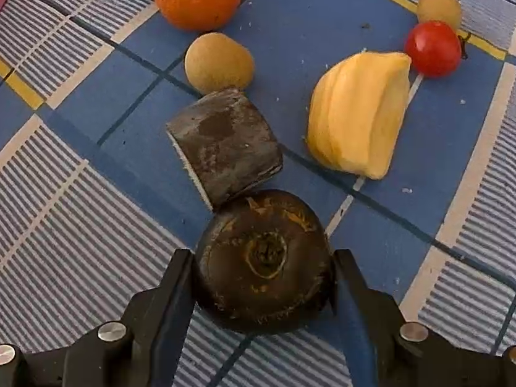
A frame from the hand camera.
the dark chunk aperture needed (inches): 1.1
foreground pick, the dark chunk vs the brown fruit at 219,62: dark chunk
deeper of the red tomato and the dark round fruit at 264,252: red tomato
